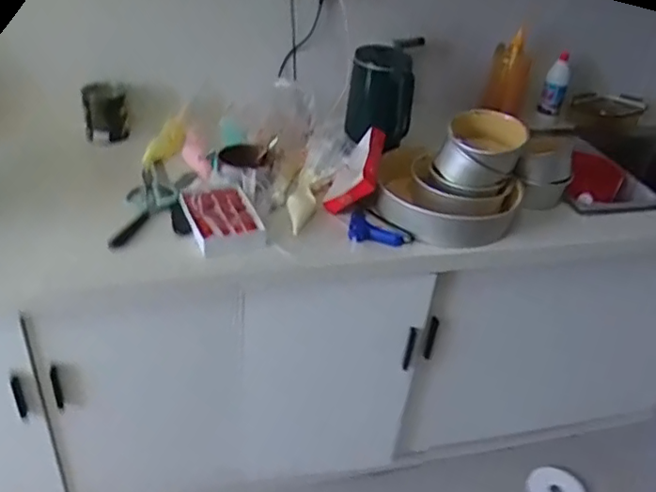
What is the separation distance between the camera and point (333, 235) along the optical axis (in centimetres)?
123.7

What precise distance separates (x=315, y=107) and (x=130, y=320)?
619mm

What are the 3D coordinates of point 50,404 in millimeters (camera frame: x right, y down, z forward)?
(-537, 306, 1192)

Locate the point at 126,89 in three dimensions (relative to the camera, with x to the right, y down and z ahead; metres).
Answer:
(-0.474, -0.368, 1.449)

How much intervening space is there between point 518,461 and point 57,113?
162.7cm

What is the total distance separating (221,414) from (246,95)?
0.804 m

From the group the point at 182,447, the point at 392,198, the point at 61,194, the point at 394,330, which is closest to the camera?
the point at 392,198

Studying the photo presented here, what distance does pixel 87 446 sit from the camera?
4.708 feet

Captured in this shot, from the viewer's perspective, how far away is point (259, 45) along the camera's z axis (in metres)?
1.501

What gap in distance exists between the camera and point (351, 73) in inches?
54.02

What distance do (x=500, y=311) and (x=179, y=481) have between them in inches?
35.66

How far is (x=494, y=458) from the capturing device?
1.817m

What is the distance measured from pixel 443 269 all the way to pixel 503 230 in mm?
151

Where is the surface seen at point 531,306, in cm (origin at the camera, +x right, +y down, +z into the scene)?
(49.0, 14.6, 148.5)

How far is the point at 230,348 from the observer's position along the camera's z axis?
1.389m

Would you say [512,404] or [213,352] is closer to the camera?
[213,352]

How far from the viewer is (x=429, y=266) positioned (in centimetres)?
123.2

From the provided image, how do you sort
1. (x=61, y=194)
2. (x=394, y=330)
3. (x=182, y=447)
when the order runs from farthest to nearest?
1. (x=61, y=194)
2. (x=182, y=447)
3. (x=394, y=330)

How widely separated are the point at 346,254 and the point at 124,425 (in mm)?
691

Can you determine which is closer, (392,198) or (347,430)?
(392,198)

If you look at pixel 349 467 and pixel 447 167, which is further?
pixel 349 467

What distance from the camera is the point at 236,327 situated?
4.432 feet

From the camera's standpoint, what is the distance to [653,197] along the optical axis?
1.530 meters
